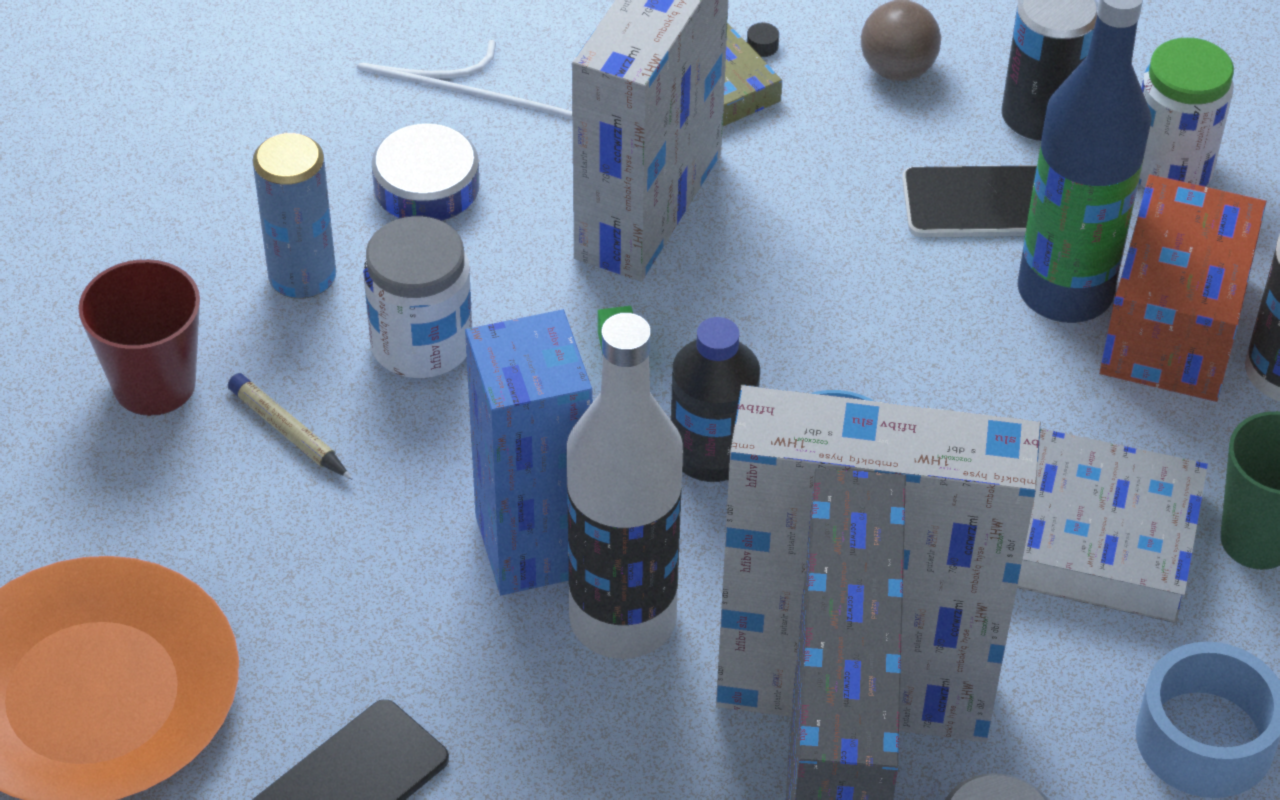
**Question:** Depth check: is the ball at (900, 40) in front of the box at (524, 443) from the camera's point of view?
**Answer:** No

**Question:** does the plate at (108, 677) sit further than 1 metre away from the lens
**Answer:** Yes

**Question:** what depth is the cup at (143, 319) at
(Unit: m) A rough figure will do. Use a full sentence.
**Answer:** The camera sees the cup at (143, 319) at a depth of 2.1 metres.

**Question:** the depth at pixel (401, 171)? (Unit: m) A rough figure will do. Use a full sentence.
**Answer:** The camera sees pixel (401, 171) at a depth of 2.2 metres.

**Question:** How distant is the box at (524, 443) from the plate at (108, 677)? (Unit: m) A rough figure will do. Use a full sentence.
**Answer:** The 3D distance between the plate at (108, 677) and the box at (524, 443) comes to 0.3 metres.

